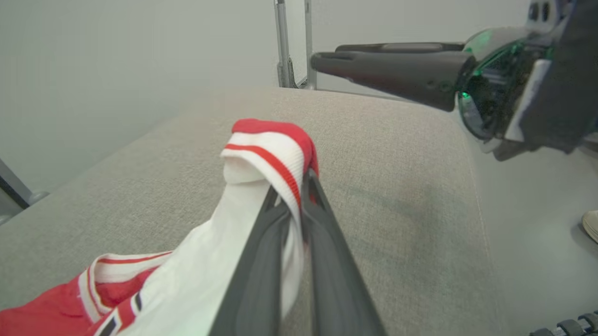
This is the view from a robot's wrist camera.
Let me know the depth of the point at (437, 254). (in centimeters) 18.7 cm.
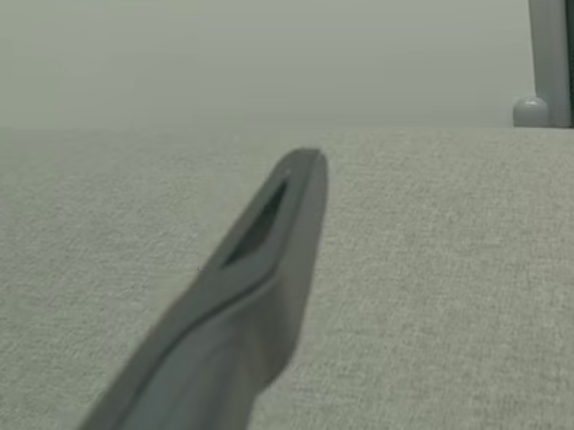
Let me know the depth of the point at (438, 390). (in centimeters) 26.4 cm.
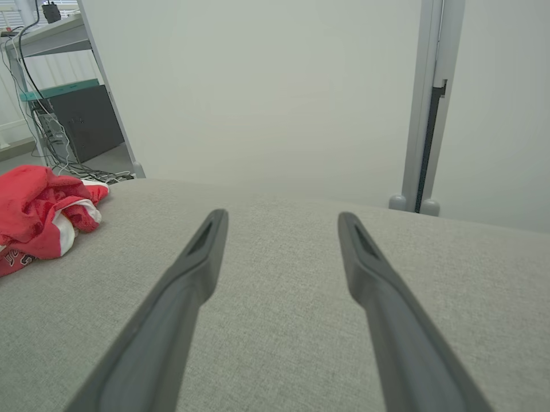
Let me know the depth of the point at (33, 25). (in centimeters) 123.1 cm.
